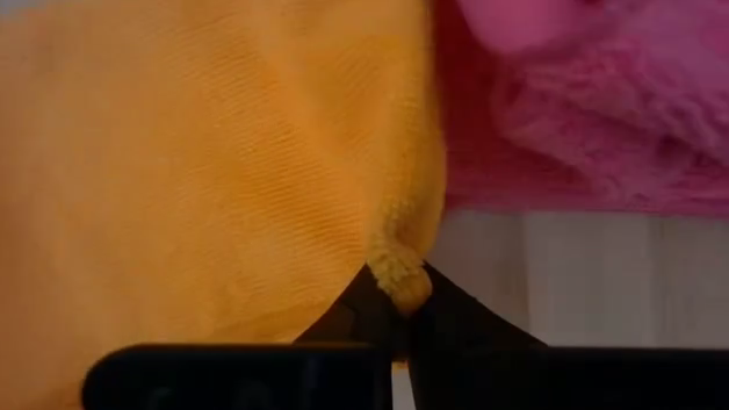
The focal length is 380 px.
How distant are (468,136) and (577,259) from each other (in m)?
0.057

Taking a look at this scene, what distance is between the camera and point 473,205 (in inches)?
5.07

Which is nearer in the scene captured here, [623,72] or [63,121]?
[623,72]

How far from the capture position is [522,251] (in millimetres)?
129

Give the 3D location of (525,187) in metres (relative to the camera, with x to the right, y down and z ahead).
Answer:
(0.053, -0.006, 0.124)

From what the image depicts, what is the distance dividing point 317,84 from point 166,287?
87 mm

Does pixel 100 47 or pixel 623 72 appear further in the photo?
pixel 100 47

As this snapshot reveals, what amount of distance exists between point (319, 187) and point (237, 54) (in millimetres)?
53

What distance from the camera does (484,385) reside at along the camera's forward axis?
0.159ft

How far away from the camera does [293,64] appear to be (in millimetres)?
126

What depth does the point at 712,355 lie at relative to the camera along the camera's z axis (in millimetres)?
35

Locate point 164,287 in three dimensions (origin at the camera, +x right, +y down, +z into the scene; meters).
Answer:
(-0.069, 0.029, 0.129)

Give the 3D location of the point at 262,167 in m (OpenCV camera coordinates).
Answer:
(-0.034, -0.012, 0.127)

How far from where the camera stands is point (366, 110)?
120mm

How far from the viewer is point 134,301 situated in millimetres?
130

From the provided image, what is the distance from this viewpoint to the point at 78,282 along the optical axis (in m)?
0.131

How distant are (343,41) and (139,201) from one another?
0.088 m

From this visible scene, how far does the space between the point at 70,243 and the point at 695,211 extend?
21.5 cm

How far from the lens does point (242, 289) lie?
126 millimetres

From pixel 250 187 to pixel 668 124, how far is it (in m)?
0.130
